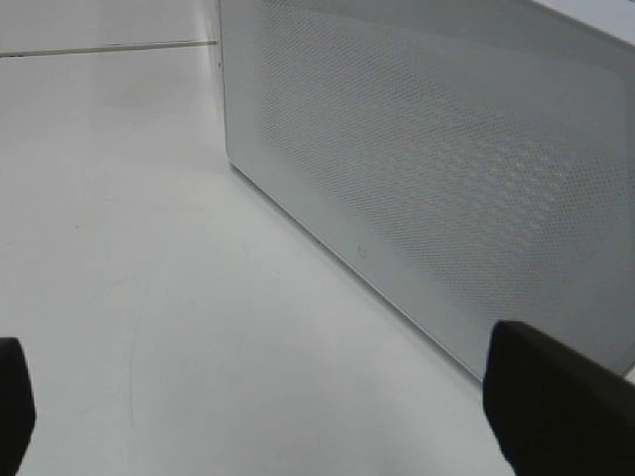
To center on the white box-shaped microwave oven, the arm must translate right.
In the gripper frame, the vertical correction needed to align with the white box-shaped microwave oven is 1.9 centimeters up.
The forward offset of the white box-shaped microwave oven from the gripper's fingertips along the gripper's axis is 21.0 centimeters.
